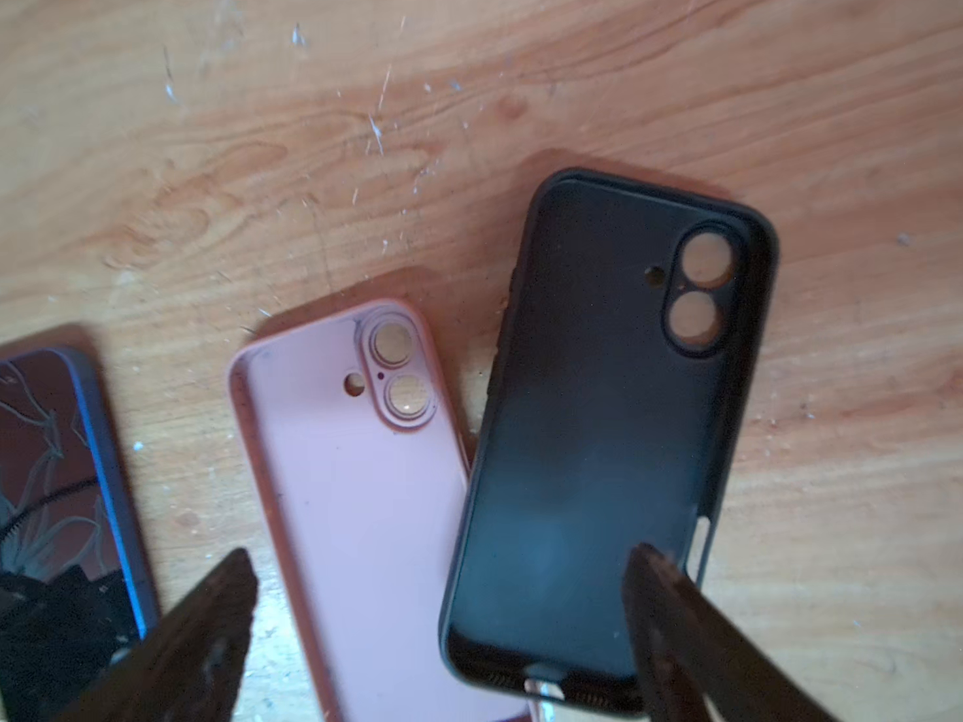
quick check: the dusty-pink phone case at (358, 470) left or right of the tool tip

Left

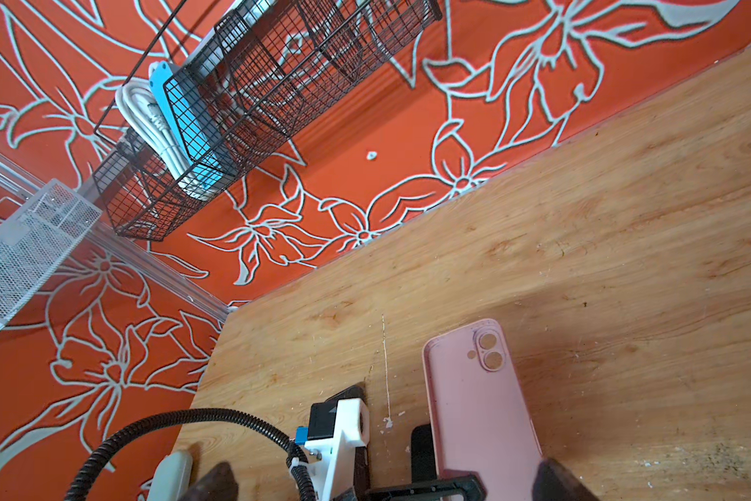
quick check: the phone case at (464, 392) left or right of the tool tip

Right

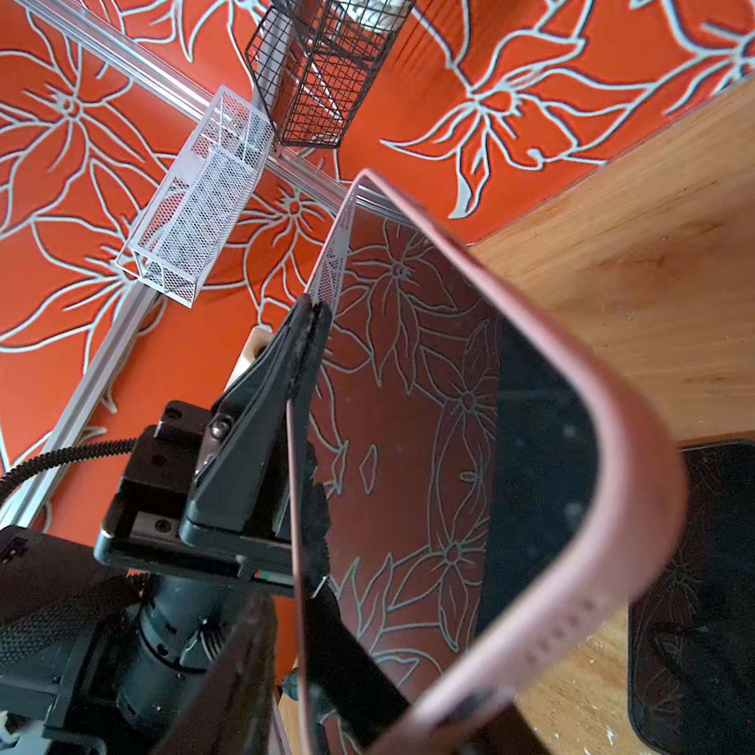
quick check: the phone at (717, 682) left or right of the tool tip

Right

